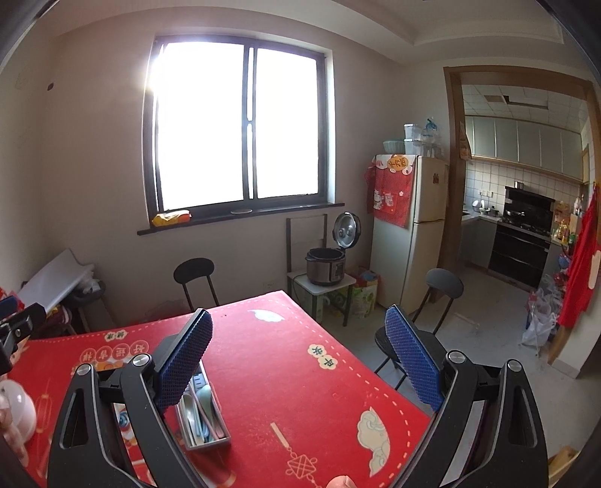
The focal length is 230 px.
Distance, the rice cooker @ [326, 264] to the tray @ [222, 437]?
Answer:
roughly 128 centimetres
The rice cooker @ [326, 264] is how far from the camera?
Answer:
roughly 154 centimetres
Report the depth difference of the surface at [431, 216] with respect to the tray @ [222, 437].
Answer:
roughly 129 centimetres
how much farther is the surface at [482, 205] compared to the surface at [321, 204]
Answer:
roughly 75 centimetres
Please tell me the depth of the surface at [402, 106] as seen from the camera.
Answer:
roughly 188 centimetres
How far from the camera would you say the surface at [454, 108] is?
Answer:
roughly 140 centimetres
